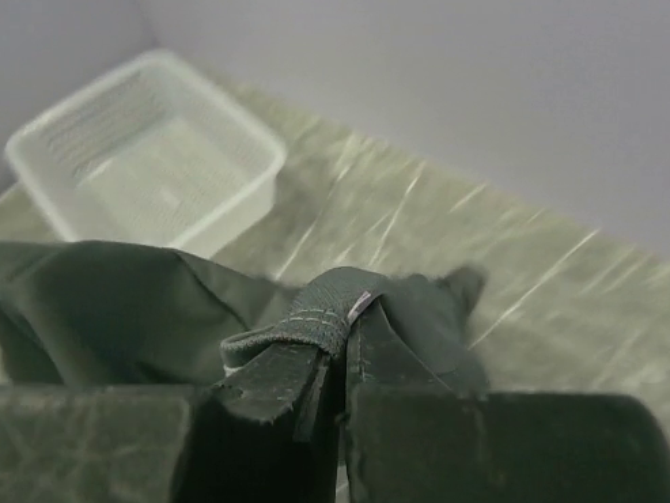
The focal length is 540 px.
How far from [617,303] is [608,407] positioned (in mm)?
627

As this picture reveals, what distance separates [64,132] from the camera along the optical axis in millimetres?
786

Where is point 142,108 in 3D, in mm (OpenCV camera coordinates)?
(-298, -223, 836)

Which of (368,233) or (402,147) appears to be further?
(402,147)

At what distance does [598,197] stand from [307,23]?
1.407 ft

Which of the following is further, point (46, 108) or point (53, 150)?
point (46, 108)

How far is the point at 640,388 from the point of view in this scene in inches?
20.91

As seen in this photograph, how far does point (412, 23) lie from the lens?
1.918 feet

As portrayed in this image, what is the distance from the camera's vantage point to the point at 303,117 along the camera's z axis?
0.831 metres

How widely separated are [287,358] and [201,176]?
0.737 meters

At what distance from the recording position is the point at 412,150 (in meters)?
0.756

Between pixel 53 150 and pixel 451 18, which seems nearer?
pixel 451 18

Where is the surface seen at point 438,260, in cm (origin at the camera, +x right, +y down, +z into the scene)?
(12.7, 1.1, 65.3)

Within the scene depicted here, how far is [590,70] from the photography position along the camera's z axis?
48.7 cm

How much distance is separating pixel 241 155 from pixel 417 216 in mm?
262

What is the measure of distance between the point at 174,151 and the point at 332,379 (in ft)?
2.646

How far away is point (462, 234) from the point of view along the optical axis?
66.7 cm

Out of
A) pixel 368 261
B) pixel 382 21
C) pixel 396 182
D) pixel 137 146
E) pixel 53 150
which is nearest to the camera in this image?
pixel 382 21

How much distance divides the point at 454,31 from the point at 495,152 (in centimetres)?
16.6

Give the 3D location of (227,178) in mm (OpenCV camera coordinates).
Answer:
(-154, -106, 780)

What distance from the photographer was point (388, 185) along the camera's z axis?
729 millimetres

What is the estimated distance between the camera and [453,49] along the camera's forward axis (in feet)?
1.883

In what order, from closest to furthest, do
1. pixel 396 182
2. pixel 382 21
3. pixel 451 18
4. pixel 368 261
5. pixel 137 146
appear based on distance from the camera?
pixel 451 18 < pixel 382 21 < pixel 368 261 < pixel 396 182 < pixel 137 146
